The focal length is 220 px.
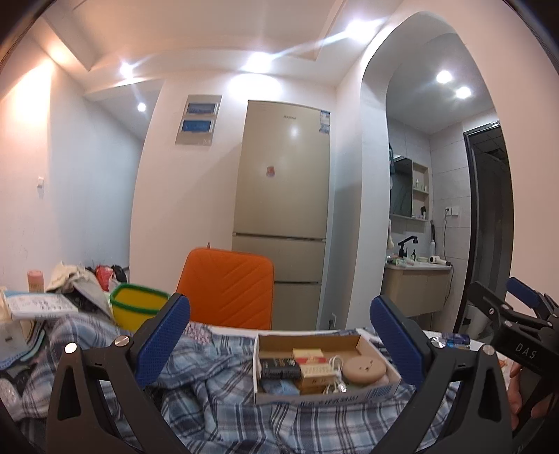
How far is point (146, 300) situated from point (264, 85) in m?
1.949

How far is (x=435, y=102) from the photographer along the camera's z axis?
53.08 inches

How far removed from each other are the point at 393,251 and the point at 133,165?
3.907 m

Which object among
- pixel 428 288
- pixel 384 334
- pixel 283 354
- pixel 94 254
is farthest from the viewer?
pixel 94 254

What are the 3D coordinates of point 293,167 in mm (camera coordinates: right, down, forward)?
(83, -367, 1160)

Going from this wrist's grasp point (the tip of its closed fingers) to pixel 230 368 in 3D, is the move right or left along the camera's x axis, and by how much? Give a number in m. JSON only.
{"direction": "left", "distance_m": 0.089}

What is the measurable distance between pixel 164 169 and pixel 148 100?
126.8 centimetres

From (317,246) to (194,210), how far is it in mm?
984

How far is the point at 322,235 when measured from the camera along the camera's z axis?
1191 millimetres

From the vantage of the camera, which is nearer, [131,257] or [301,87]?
[131,257]

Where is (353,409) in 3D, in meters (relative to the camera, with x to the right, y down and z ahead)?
(0.110, 0.260, 0.222)

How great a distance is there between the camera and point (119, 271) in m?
2.279

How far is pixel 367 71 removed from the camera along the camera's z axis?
1168 mm

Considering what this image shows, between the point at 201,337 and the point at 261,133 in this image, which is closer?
the point at 201,337

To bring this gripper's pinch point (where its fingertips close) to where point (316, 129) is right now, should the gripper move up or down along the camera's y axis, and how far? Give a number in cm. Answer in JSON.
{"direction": "up", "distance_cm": 66.0}

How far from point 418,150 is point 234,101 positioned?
6.452 feet

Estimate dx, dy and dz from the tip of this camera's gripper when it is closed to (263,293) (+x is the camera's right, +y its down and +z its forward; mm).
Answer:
(-47, 163, 548)

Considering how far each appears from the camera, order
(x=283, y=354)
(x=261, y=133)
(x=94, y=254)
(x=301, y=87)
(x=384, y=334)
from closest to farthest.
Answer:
(x=384, y=334), (x=283, y=354), (x=261, y=133), (x=301, y=87), (x=94, y=254)

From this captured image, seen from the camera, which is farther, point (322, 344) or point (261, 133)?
point (261, 133)

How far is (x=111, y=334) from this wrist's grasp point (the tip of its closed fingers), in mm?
206

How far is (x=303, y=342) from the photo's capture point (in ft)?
1.370

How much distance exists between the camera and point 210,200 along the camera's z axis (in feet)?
5.215

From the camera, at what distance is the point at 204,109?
1553 millimetres

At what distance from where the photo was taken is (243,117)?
160.9cm

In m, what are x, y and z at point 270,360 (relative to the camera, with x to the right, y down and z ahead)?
(-0.013, 0.209, 0.310)

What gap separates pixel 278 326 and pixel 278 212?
25.51 inches

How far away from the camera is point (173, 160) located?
153.6cm
